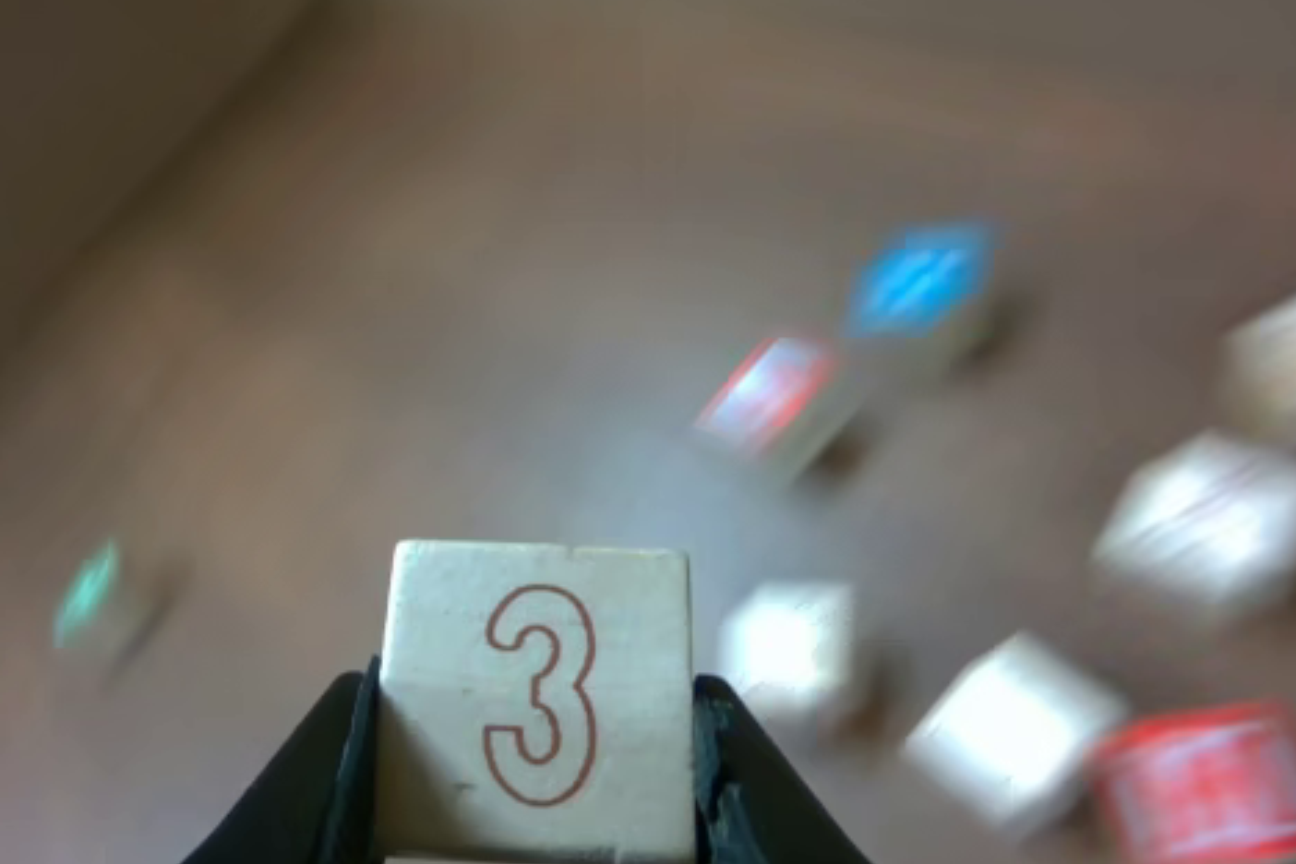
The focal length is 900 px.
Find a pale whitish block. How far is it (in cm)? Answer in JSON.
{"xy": [535, 666], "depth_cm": 8.8}
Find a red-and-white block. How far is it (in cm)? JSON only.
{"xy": [1219, 807], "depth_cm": 19.6}
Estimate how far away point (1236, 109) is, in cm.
30.0
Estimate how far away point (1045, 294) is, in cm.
31.1
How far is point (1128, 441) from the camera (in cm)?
27.3
